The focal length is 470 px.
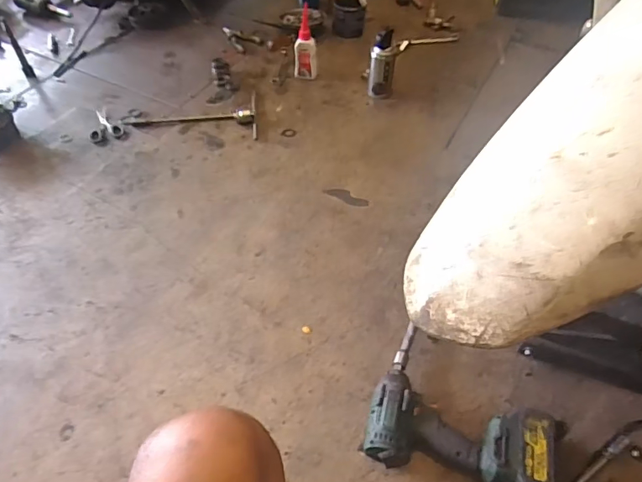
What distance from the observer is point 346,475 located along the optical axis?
2.235 feet

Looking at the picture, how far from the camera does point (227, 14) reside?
5.196 feet

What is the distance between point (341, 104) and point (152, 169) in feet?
1.73

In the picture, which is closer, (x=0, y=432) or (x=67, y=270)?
(x=0, y=432)

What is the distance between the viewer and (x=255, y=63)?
54.95 inches

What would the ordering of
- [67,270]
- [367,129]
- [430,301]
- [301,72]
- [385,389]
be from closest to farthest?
[430,301]
[385,389]
[67,270]
[367,129]
[301,72]

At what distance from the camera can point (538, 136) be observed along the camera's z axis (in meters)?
0.24

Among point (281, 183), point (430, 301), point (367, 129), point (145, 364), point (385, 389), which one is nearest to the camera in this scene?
point (430, 301)

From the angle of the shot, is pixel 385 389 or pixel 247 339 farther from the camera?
pixel 247 339

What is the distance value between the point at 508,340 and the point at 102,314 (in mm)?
790

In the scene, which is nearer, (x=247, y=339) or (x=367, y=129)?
(x=247, y=339)

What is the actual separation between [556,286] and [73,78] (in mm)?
1469

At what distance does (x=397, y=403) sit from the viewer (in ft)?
2.23

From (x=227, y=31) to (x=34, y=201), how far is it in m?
0.83

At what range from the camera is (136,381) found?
76.6 cm

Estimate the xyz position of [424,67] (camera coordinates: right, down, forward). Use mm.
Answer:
(315, -529, 1444)

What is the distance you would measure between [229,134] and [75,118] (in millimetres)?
404

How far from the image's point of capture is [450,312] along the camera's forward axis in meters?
0.23

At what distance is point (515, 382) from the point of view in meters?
0.78

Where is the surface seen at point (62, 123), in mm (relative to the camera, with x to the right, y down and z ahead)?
(-652, -297, 1191)

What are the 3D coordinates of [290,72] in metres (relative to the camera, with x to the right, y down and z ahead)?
(-0.088, -0.490, 1.376)

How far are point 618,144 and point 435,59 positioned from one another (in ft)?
4.54

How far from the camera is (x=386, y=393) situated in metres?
0.69
